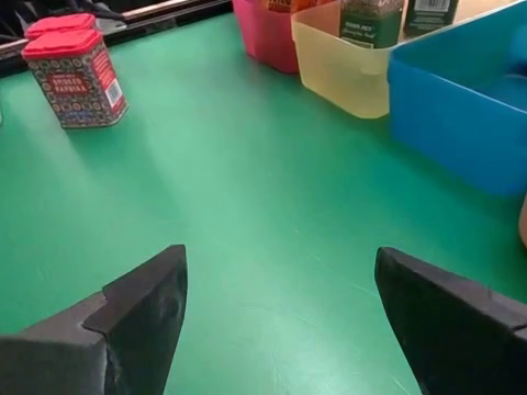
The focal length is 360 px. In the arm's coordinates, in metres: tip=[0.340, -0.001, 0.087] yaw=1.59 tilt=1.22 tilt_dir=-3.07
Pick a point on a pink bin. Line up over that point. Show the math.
Pink bin: pixel (264, 25)
Going straight down, the gripper lands at: (300, 380)
Gap right in the picture ≈ 0.000 m
Gap up in the picture ≈ 0.352 m
Picture right, in the arm's axes = (cos(yaw), sin(yaw)) = (cos(1.59), sin(1.59)) = (-0.019, 1.000)
Picture up, in the arm's axes = (-sin(yaw), cos(yaw)) = (-1.000, -0.019)
Move = gap right × picture right + gap up × picture up = 0.000 × (-0.019, 1.000) + 0.352 × (-1.000, -0.019) = (-0.352, -0.007) m
Target = tip + move = (0.340, -0.001) + (-0.352, -0.007) = (-0.012, -0.008) m
Length of the move = √((-0.352)² + (-0.007)²) = 0.352 m
Lined up to begin with (within 0.02 m)? 0.352 ≥ 0.02, so no
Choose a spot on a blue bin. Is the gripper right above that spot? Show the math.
Blue bin: pixel (479, 77)
Going straight down, the gripper lands at: (300, 380)
Gap right in the picture ≈ 0.197 m
Gap up in the picture ≈ 0.258 m
Picture right, in the arm's axes = (cos(yaw), sin(yaw)) = (cos(1.59), sin(1.59)) = (-0.019, 1.000)
Picture up, in the arm's axes = (-sin(yaw), cos(yaw)) = (-1.000, -0.019)
Move = gap right × picture right + gap up × picture up = 0.197 × (-0.019, 1.000) + 0.258 × (-1.000, -0.019) = (-0.262, 0.192) m
Target = tip + move = (0.340, -0.001) + (-0.262, 0.192) = (0.078, 0.191) m
Length of the move = √((-0.262)² + 0.192²) = 0.325 m
Lined up (within 0.02 m)? 0.325 ≥ 0.02, so no
